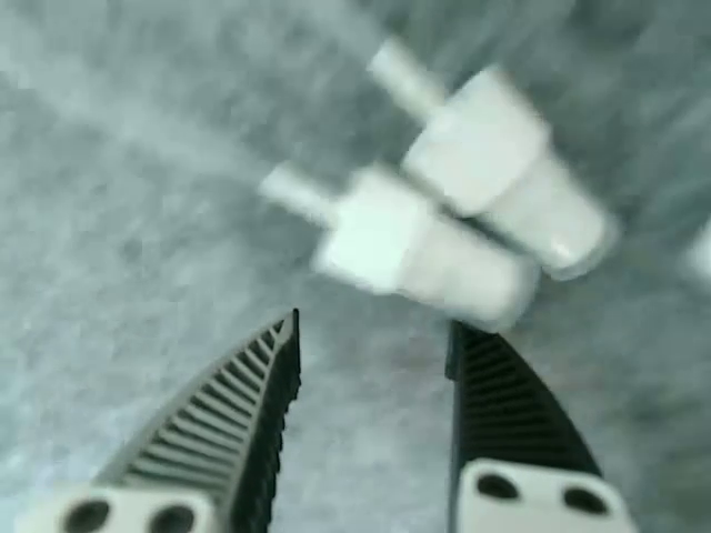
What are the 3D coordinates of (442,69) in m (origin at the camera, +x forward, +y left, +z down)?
(0.104, -0.018, -0.042)

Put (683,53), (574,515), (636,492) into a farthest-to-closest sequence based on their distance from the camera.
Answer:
(636,492) → (683,53) → (574,515)

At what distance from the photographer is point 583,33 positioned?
10.0 centimetres

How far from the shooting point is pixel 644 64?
0.101m

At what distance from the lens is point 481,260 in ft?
0.357

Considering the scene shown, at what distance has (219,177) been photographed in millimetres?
117

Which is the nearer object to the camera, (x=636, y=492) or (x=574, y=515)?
(x=574, y=515)

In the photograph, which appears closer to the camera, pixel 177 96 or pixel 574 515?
pixel 574 515

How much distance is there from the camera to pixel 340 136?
11.1 centimetres

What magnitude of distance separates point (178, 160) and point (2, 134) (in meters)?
0.042

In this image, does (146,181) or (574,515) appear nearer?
(574,515)

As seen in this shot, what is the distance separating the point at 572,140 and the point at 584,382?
0.061 meters

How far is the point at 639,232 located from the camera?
0.370 feet

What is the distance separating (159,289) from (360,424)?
0.064 m

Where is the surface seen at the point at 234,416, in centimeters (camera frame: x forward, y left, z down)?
(9.3, 2.2, 2.7)

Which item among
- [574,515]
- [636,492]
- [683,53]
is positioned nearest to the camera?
[574,515]

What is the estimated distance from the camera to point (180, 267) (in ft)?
0.414

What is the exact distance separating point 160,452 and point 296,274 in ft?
0.172

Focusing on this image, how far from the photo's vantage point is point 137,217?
4.80 inches

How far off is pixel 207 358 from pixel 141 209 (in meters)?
0.042

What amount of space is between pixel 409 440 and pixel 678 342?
0.071m

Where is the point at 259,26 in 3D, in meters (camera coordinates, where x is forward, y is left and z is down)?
(0.105, 0.020, -0.051)

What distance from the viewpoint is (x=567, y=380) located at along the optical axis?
0.128 meters
